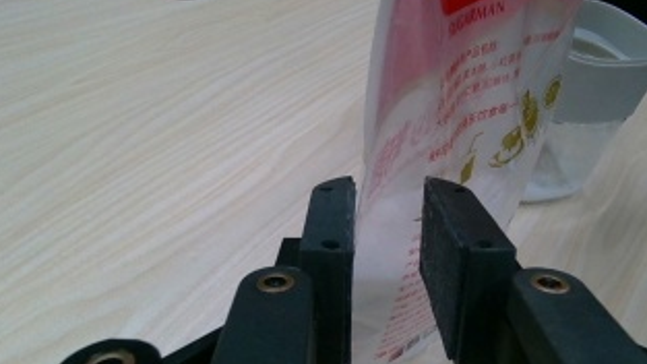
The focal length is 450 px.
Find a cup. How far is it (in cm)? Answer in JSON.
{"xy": [590, 98], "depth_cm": 23.0}
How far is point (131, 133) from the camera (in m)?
0.297
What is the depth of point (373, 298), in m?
0.147
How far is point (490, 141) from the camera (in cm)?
14.0
